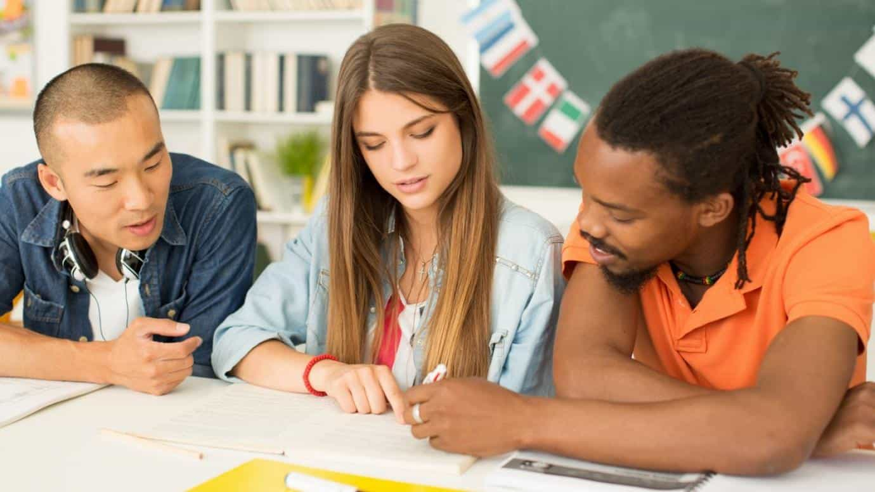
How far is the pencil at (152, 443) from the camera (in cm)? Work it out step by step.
Edges: (101, 432), (204, 457)
True span parallel to the image plane ≈ 14.3 cm
Apparent span = √((204 − 101)² + (457 − 432)²) = 106 px
Focal length ≈ 900 px
Depth = focal length × true span ÷ apparent span = 900 × 14.3 ÷ 106 = 121.4 cm
